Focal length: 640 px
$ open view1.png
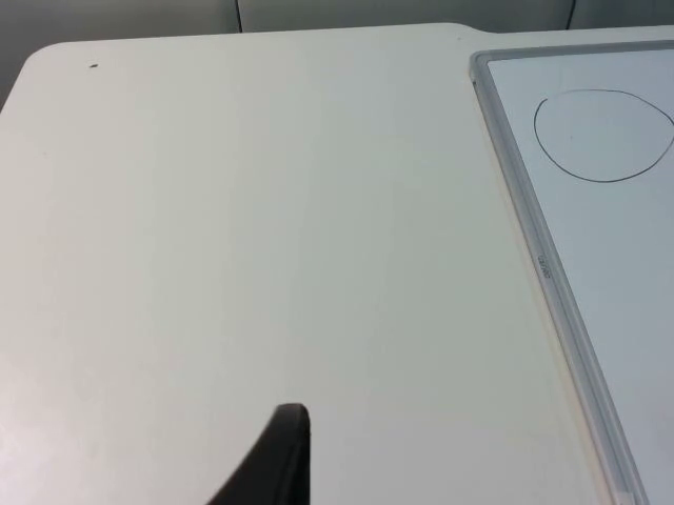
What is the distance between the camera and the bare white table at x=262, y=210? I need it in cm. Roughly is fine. 55cm.
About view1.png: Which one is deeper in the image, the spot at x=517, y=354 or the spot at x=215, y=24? The spot at x=215, y=24.
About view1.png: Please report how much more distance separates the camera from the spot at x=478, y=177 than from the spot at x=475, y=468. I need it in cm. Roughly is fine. 17cm.
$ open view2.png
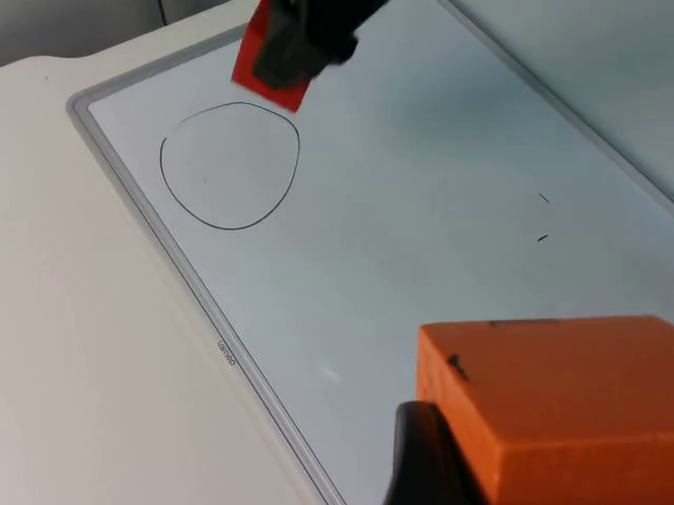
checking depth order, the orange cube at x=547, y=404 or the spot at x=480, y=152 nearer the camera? The orange cube at x=547, y=404.
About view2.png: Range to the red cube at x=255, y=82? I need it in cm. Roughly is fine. 41cm.
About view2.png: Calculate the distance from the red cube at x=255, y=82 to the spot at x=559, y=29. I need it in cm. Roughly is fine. 41cm.
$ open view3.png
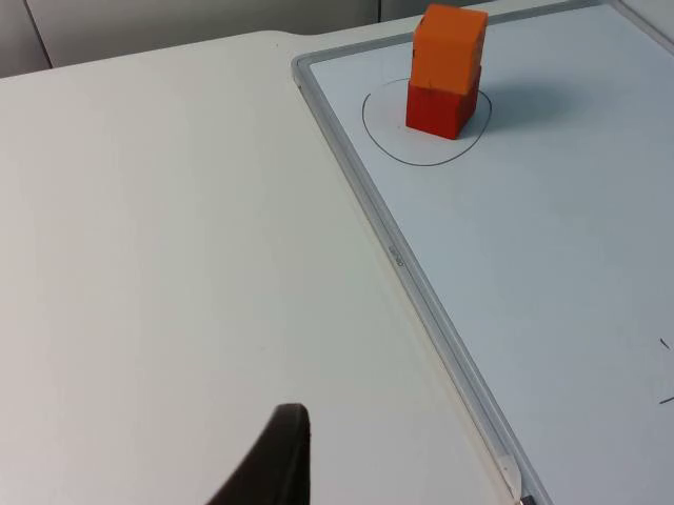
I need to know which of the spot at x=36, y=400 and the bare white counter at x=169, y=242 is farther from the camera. The bare white counter at x=169, y=242.
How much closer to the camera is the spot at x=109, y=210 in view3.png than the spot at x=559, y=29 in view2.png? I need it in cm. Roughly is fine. 12cm.
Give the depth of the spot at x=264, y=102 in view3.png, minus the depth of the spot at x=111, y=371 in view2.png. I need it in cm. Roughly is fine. 18cm.
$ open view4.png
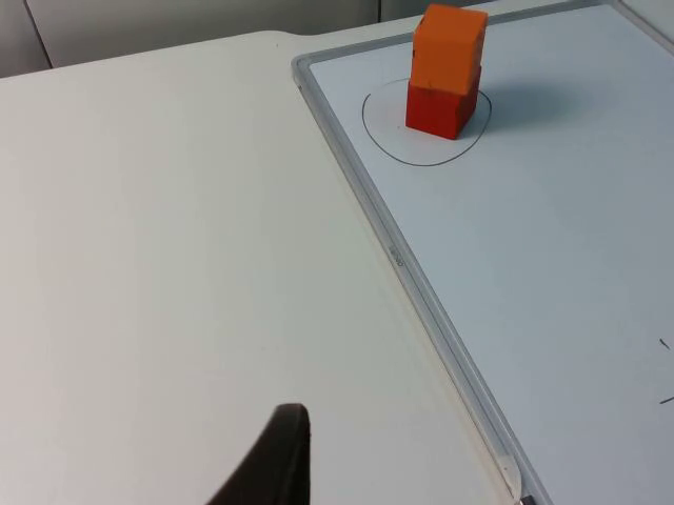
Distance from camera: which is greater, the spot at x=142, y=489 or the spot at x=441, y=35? The spot at x=441, y=35.
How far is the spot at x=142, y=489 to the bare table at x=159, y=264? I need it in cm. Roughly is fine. 18cm.
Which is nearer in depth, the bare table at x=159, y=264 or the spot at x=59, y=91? The bare table at x=159, y=264.
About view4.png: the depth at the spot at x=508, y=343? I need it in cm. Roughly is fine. 45cm.
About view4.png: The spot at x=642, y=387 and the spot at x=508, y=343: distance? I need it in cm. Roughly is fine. 9cm.
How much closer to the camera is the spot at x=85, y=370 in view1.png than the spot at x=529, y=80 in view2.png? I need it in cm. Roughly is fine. 17cm.
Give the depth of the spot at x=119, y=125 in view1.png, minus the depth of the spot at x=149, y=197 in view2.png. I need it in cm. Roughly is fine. 10cm.
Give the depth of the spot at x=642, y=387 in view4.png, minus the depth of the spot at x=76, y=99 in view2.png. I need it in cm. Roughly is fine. -17cm.
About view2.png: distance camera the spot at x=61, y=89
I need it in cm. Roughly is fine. 61cm.
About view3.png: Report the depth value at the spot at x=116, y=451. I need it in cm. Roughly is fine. 41cm.
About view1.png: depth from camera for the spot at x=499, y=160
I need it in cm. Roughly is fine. 58cm.
